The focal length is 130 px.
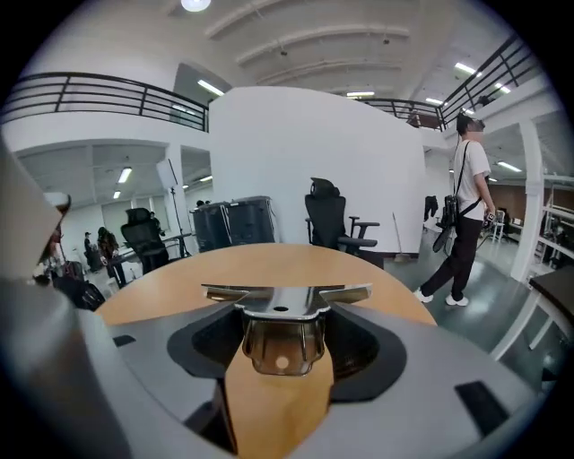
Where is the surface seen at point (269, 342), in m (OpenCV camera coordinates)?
(-0.010, 0.070, 0.076)

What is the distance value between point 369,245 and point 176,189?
2.78 m

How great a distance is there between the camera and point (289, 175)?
7.027 feet

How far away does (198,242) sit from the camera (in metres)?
2.16

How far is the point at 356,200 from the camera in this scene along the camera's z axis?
1916mm

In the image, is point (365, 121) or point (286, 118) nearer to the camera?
point (365, 121)

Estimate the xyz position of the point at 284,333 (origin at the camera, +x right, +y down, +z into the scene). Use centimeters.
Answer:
(0.0, 6.2, 7.5)

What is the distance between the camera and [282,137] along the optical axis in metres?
2.01

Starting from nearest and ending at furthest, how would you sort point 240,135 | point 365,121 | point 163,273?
point 163,273
point 365,121
point 240,135

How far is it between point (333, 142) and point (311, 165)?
49.0cm

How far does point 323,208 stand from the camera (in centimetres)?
111.8

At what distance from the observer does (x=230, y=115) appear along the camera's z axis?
2171 millimetres

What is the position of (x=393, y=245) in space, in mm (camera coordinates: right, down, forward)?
(1764, 163, 1876)

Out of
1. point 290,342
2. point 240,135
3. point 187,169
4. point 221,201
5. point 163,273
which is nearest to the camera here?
point 290,342

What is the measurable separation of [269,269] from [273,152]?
225.7cm

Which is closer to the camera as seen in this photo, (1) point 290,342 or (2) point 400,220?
(1) point 290,342

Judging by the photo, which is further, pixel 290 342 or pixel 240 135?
pixel 240 135

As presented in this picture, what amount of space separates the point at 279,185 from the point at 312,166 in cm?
63.4

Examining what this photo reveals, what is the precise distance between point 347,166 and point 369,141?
532 millimetres

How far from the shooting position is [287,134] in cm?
196.2

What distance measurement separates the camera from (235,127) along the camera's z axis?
2213 mm

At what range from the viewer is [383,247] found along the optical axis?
1939 millimetres

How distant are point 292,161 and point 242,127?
1.30 metres
